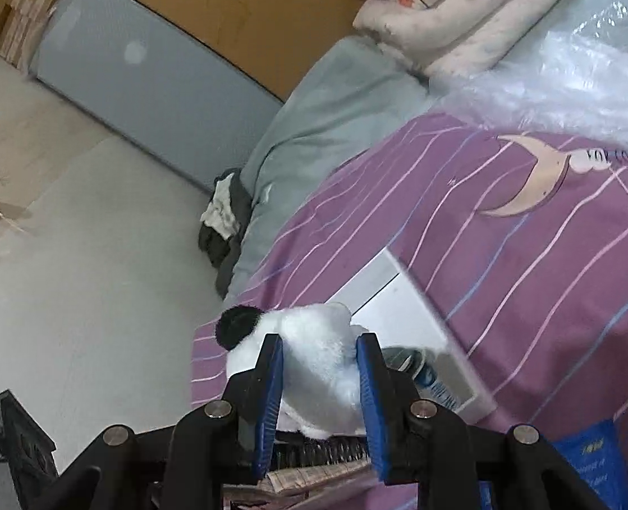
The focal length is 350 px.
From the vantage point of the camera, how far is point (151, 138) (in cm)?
107.0

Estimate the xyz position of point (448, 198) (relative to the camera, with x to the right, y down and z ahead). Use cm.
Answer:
(13.4, -5.6, 32.1)

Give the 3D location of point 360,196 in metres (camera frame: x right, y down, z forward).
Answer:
(0.062, -0.078, 0.454)

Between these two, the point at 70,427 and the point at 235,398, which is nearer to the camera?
the point at 235,398

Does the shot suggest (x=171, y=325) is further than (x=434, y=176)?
Yes

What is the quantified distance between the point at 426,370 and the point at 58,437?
0.572 metres

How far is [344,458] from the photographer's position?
0.607ft

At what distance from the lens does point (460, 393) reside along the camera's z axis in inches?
8.04

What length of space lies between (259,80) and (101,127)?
0.592 m

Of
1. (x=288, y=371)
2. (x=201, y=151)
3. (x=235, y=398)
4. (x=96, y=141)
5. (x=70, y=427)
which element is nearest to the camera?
(x=235, y=398)

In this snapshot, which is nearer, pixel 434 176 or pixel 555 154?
pixel 555 154

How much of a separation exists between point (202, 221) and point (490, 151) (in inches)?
35.79

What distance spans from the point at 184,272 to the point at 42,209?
42.9 centimetres

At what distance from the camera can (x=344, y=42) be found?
2.541 ft

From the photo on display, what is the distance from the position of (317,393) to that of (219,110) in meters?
1.118

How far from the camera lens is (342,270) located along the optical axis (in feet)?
1.316

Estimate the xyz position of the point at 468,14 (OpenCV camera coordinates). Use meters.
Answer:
(0.297, -0.465, 0.495)

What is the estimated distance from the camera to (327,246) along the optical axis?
44.0 cm

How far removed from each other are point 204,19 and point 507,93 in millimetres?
921

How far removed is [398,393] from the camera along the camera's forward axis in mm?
84

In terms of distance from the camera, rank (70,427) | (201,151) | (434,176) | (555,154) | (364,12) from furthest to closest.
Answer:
(201,151)
(364,12)
(70,427)
(434,176)
(555,154)

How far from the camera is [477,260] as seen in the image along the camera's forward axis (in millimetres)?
275

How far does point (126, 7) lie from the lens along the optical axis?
76.7cm
